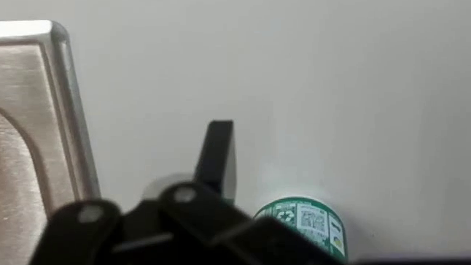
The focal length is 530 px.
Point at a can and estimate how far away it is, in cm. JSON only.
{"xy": [317, 223], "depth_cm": 28.0}
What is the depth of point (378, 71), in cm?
27.1
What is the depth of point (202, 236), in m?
0.10
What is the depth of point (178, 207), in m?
0.11
